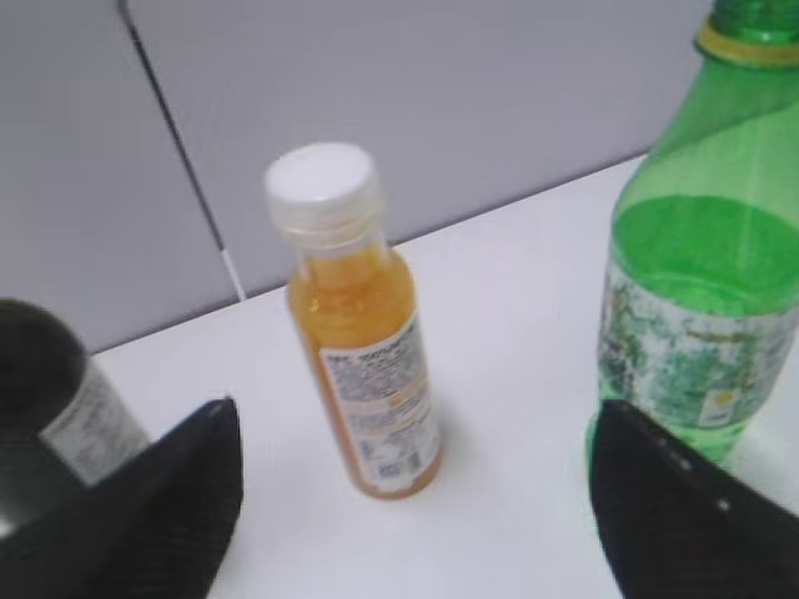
gripper tip distance to the dark wine bottle at column 56, row 399 (cm): 14.6
